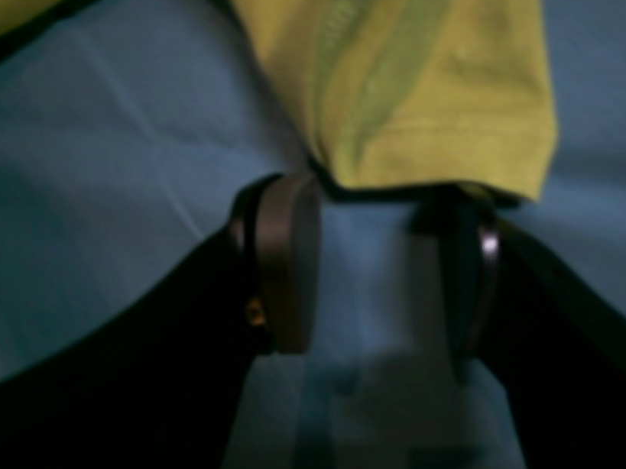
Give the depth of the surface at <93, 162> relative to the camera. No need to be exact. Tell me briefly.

186 mm.

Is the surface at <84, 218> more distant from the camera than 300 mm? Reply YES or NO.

NO

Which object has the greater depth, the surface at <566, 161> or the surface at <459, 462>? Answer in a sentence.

The surface at <459, 462> is farther.

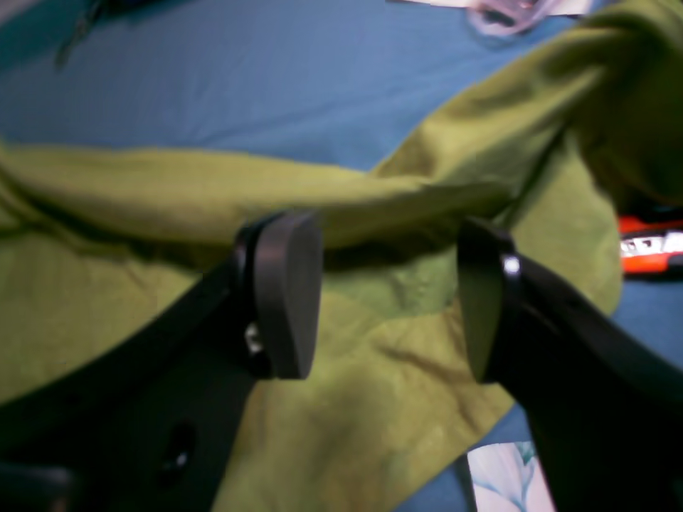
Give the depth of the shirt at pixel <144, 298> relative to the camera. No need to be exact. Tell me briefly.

304 mm.

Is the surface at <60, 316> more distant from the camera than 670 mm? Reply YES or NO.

NO

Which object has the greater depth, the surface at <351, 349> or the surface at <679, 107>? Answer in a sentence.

The surface at <351, 349> is farther.

